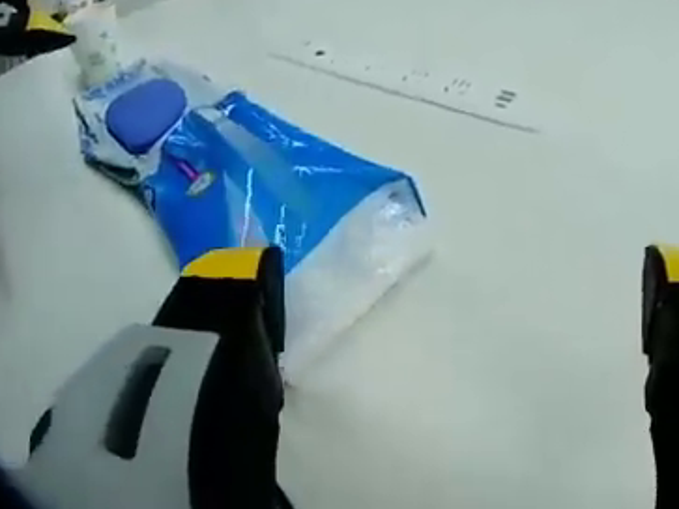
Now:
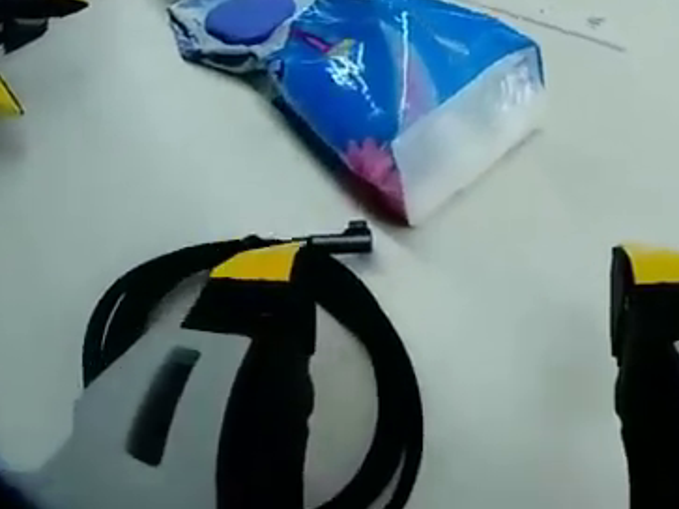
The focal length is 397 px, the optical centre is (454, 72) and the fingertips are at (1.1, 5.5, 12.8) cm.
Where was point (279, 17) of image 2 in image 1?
[167, 122]
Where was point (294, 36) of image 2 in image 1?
[166, 159]
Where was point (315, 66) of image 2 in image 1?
[179, 203]
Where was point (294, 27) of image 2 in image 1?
[165, 149]
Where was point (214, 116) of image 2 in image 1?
[107, 237]
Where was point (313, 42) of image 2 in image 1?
[183, 167]
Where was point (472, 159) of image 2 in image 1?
[345, 309]
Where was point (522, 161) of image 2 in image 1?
[411, 292]
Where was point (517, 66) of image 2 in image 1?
[383, 205]
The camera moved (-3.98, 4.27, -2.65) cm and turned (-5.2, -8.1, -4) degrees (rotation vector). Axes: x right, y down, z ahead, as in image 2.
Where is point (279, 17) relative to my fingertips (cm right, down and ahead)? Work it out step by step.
Match in image 1: (167, 122)
Lens distortion: too large to triangulate
Depth ≈ 30.3 cm
Right of the camera ≈ -14.4 cm
Down from the camera ≈ -4.6 cm
Offset = (right, down, depth) - fingertips = (-14.4, -4.6, 30.3) - (1.1, 5.5, 12.8) = (-15.5, -10.1, 17.5) cm
If I closed now, would that point be between the fingertips? no
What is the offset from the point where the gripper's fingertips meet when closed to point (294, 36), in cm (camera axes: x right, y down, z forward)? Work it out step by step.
Match in image 1: (166, 159)
Lens distortion: too large to triangulate
Depth ≈ 22.2 cm
Right of the camera ≈ -9.5 cm
Down from the camera ≈ -2.2 cm
Offset = (right, down, depth) - fingertips = (-9.5, -2.2, 22.2) - (1.1, 5.5, 12.8) = (-10.6, -7.7, 9.4) cm
If I closed now, would that point be between the fingertips? no
